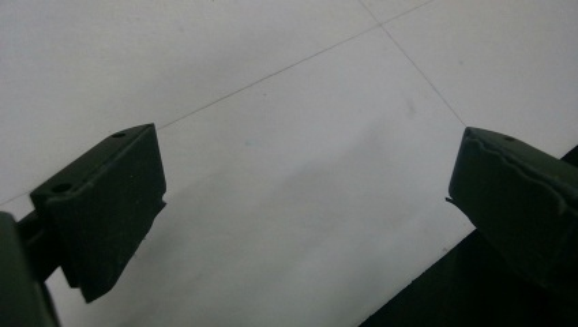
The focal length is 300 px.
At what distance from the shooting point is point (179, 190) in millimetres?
115

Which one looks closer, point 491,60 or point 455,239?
point 455,239

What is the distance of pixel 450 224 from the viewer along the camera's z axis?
128mm

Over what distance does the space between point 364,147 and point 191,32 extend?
9.8 centimetres

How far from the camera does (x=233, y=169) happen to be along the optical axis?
0.121m

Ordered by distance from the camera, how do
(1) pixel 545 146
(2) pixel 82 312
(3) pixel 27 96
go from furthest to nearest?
(1) pixel 545 146 > (3) pixel 27 96 > (2) pixel 82 312

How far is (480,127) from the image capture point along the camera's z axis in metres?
0.147

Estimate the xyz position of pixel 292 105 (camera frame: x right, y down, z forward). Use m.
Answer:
(0.001, -0.027, 0.135)

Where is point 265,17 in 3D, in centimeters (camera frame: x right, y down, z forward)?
(-1.2, -7.5, 15.0)

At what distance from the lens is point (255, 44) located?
143mm

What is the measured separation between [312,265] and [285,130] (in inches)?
2.26

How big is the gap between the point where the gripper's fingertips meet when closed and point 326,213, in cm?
3.0

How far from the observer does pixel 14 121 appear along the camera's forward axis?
0.375 feet

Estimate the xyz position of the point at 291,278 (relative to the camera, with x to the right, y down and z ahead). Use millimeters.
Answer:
(1, 43, 111)

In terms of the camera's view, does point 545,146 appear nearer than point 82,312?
No

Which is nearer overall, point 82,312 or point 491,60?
point 82,312

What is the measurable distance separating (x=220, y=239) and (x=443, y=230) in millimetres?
94

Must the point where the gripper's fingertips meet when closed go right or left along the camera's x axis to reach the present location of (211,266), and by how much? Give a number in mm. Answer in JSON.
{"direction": "left", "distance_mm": 33}

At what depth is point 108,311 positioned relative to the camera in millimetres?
99

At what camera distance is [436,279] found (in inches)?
4.69

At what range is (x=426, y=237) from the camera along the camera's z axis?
0.408ft

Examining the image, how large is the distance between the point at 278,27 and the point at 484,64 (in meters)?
0.114

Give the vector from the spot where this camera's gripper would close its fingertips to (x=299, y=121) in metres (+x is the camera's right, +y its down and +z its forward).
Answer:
(0.000, -0.014, 0.025)

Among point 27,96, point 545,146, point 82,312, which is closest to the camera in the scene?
point 82,312

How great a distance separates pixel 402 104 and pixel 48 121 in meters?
0.154

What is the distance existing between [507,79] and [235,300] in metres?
0.176

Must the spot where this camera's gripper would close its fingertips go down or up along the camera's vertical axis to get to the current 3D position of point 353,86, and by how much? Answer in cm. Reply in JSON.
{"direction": "up", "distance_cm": 3.3}
